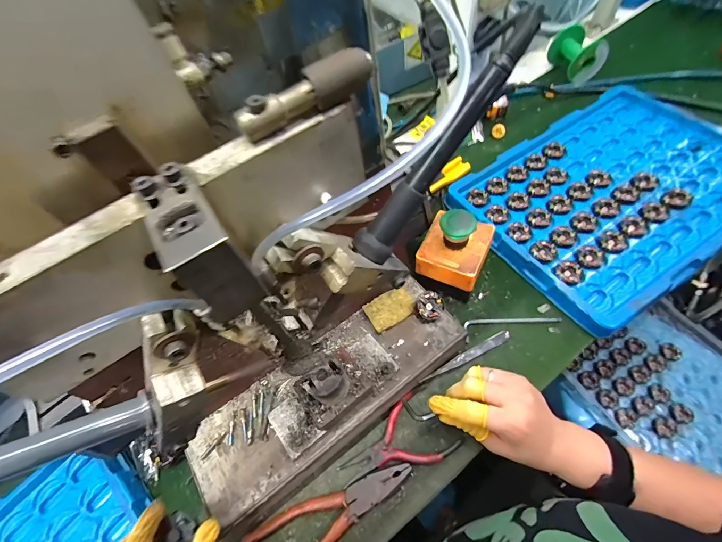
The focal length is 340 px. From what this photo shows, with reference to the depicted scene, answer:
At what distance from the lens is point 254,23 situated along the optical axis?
16.0cm

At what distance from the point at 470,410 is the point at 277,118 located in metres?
0.28

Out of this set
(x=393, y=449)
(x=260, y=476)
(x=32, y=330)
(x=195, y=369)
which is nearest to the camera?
(x=32, y=330)

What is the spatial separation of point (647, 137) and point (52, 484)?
2.951 feet

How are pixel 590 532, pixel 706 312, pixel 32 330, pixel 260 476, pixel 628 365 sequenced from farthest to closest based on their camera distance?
pixel 706 312 > pixel 628 365 > pixel 260 476 > pixel 590 532 > pixel 32 330

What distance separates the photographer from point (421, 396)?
37.7 centimetres

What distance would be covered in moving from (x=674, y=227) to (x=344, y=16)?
483mm

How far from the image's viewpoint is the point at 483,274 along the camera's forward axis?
0.44 m

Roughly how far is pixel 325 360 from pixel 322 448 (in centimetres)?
9.5

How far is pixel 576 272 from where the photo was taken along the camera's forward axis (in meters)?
0.41

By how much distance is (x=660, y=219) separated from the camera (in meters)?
0.43

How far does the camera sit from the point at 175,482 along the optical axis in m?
0.37

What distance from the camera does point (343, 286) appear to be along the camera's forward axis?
0.18 m

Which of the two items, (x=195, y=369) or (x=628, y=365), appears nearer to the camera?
(x=195, y=369)

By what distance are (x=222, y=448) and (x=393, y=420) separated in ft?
0.56

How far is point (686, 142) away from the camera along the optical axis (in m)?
0.50

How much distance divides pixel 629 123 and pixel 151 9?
2.251 feet

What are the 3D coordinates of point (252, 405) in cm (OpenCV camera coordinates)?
(-11.1, 13.7, 34.4)

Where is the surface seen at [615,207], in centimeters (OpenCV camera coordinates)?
(33.7, -8.4, 44.6)

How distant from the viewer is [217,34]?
0.509 ft

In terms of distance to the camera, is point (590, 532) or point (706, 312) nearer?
point (590, 532)

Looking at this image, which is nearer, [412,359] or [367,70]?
[367,70]

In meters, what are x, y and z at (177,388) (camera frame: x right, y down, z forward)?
(-0.087, 0.056, 0.161)
